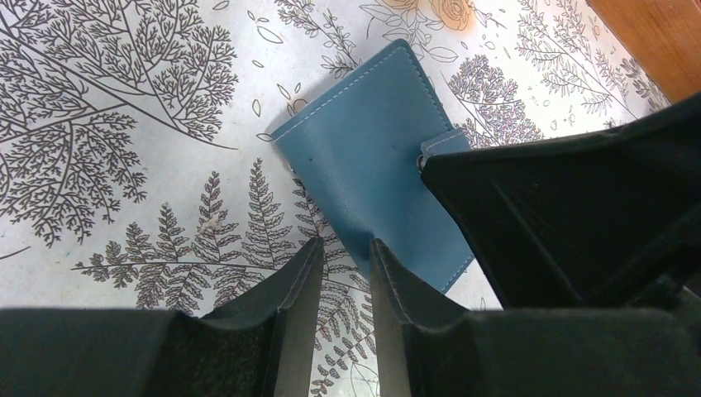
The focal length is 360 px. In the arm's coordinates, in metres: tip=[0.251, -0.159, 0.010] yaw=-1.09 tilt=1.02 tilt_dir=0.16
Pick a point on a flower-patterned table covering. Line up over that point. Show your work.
Flower-patterned table covering: at (159, 210)
Spot straight below the gripper: (343, 246)
Offset right in the image ~ -0.070 m
Offset up in the image ~ 0.014 m
Image right, in the arm's axes = (cos(yaw), sin(yaw)) = (cos(-1.09), sin(-1.09)) = (0.462, -0.887)
Image up, in the arm's axes = (-sin(yaw), cos(yaw)) = (0.887, 0.462)
Move = offset right * image right + offset up * image up = -0.070 * (0.462, -0.887) + 0.014 * (0.887, 0.462) = (-0.020, 0.069) m
Target = tip + move = (0.251, -0.159) + (-0.020, 0.069) = (0.231, -0.090) m
Distance to move = sqrt((-0.020)**2 + 0.069**2) = 0.072 m
Lined up already (within 0.02 m)? 0.072 >= 0.02, so no
